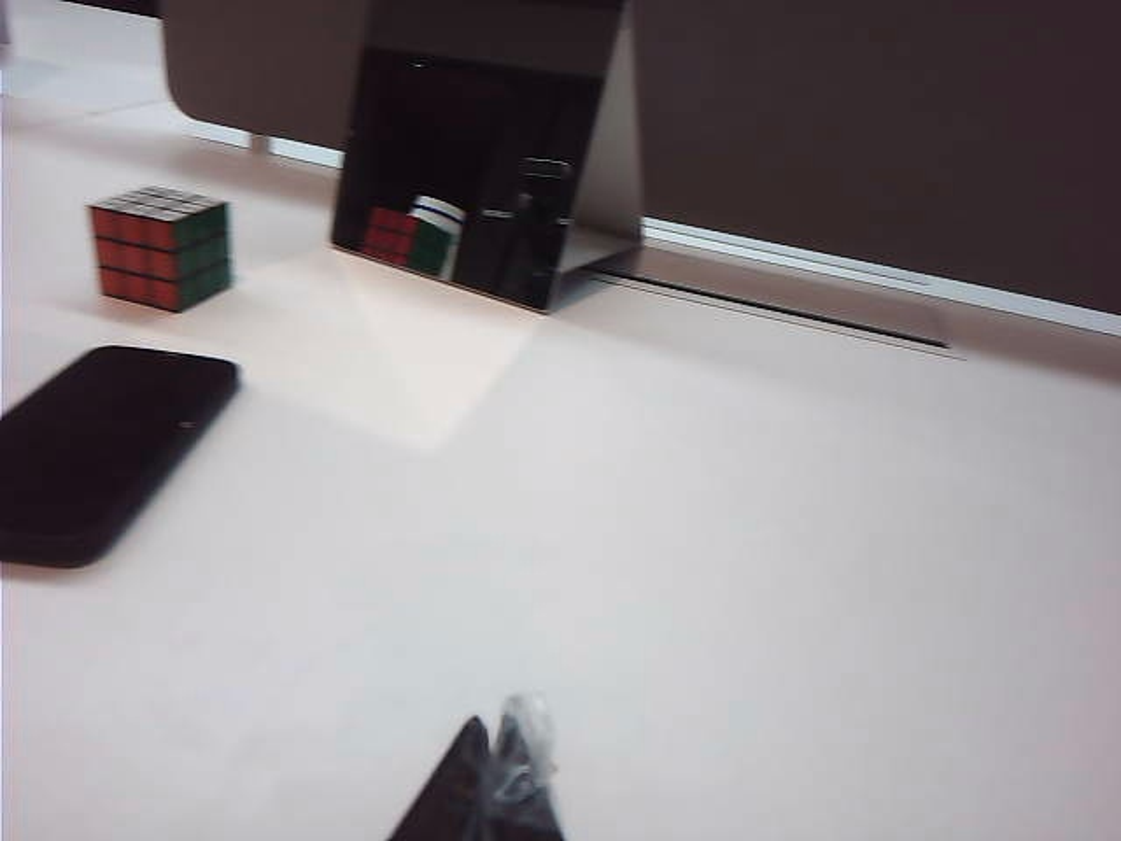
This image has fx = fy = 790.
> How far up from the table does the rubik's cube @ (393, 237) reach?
It stands 3.4 centimetres high.
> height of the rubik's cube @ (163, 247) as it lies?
It's 5.8 centimetres tall.
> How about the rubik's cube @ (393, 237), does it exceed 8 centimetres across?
No
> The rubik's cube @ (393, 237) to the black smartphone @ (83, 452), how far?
About 31.8 centimetres apart.
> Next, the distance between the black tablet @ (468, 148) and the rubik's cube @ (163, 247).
Roughly 22.0 centimetres in a straight line.
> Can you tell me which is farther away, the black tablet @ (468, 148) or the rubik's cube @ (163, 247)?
The black tablet is further.
